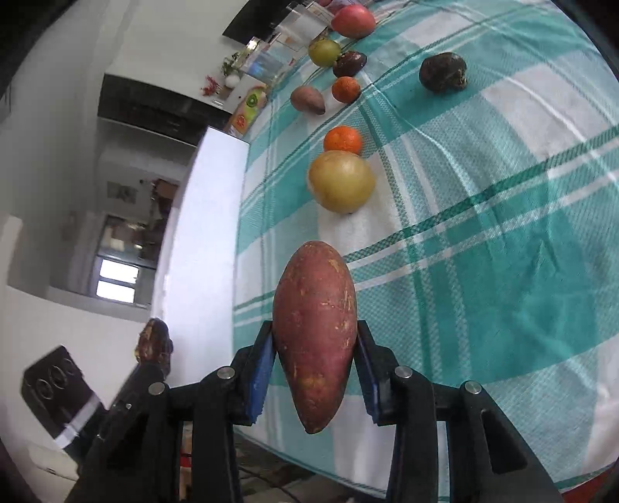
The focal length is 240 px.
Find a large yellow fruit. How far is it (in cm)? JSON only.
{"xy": [340, 180], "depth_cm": 15.1}
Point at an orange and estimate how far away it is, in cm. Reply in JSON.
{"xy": [344, 138], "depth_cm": 17.7}
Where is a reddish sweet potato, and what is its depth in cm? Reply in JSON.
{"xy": [314, 303], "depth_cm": 9.7}
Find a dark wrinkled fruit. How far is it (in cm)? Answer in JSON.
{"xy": [347, 63], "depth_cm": 20.5}
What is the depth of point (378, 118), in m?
0.177
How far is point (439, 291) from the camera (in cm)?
11.7
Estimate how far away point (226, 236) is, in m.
0.348
